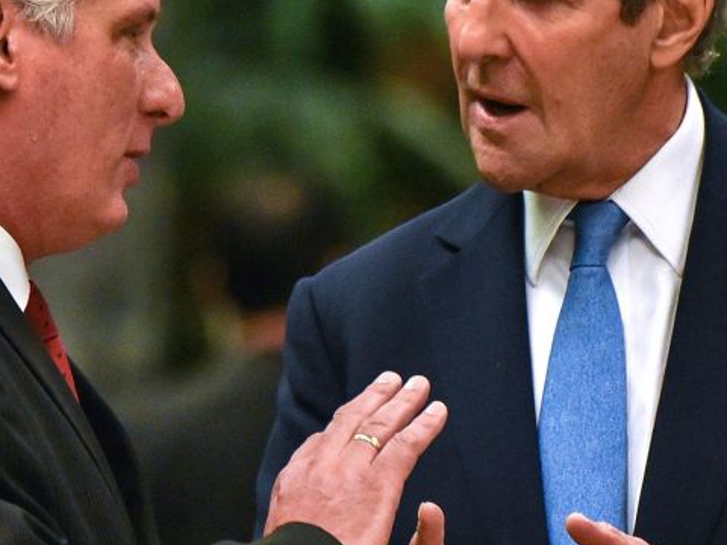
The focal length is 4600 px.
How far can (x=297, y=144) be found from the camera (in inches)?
671

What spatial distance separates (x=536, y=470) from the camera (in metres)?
5.92

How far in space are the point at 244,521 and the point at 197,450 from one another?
195 mm

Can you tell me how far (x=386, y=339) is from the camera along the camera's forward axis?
6254mm

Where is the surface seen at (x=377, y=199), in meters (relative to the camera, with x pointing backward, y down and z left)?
(-17.75, -0.28, -0.06)

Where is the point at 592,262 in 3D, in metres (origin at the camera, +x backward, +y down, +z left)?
(-6.07, -0.01, -0.30)

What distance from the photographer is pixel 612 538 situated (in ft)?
17.3

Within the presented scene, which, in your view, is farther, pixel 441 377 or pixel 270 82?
pixel 270 82

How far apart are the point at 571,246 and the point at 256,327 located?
395 cm

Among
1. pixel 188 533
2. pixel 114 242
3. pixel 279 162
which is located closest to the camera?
pixel 188 533

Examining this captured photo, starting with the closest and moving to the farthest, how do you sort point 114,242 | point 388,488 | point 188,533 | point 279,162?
point 388,488 < point 188,533 < point 114,242 < point 279,162

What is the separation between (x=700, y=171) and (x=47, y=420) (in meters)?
1.13

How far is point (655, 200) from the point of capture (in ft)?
20.1

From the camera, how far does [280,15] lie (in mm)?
18091

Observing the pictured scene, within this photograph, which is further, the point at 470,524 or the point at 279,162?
the point at 279,162

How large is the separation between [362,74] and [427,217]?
12.5 metres

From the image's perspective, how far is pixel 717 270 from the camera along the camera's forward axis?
19.8 ft

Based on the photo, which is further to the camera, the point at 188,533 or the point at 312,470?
the point at 188,533

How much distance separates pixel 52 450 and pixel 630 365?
929 millimetres

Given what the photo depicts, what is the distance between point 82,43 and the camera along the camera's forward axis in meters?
5.77

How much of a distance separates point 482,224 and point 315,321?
0.27m

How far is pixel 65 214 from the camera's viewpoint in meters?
5.86

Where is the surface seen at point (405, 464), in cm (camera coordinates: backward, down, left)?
(-547, 23, -5)
